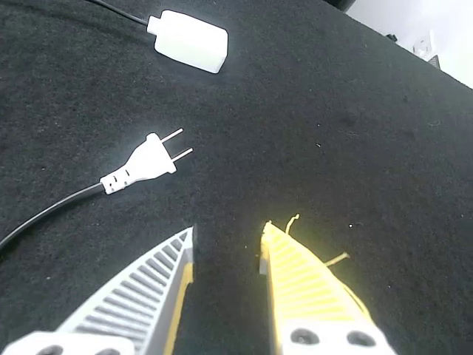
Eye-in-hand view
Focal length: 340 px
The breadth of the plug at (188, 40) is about 3 cm.
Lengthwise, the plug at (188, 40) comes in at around 6 cm.
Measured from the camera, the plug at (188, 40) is 23 cm away.
